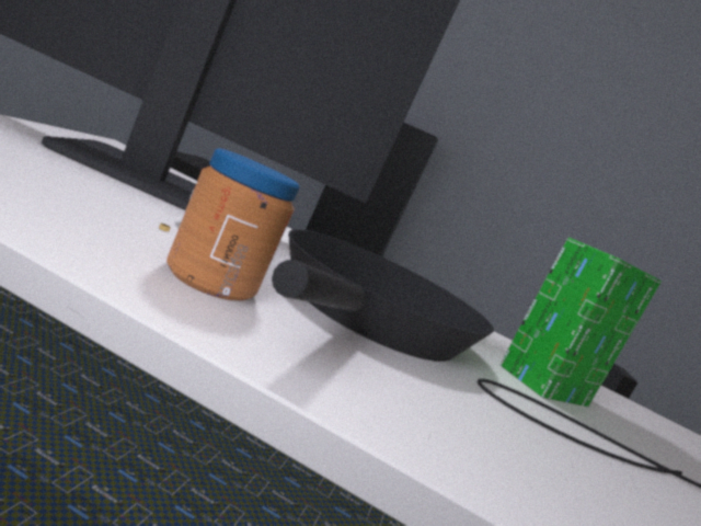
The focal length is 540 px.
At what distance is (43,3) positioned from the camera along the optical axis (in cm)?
68.9

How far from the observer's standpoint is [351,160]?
2.375ft

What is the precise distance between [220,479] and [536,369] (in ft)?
3.712

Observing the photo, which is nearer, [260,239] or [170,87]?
[260,239]

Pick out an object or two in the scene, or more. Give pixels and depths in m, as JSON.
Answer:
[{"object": "box", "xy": [578, 323], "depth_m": 0.559}, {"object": "pan", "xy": [374, 309], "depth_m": 0.472}, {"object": "monitor", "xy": [243, 79], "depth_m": 0.705}]

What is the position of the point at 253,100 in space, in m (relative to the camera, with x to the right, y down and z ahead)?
(-0.127, -0.214, 0.710)

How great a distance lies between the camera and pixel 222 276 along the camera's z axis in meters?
0.411

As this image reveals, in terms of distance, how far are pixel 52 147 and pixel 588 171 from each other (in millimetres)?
2565

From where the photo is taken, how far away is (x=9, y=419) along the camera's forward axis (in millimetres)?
1320

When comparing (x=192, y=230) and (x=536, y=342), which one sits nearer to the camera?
(x=192, y=230)

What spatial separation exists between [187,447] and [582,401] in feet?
3.990

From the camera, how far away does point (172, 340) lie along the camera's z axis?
0.324 meters

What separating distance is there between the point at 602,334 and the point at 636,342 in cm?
234.2

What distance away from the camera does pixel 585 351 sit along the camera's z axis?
0.574m

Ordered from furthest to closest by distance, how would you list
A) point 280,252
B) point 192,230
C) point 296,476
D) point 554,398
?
point 296,476, point 280,252, point 554,398, point 192,230

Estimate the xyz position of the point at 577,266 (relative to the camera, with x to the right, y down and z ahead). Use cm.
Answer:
(24.3, 0.4, 57.7)

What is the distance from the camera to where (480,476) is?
0.330 m

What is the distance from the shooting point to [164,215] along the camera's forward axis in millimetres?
593
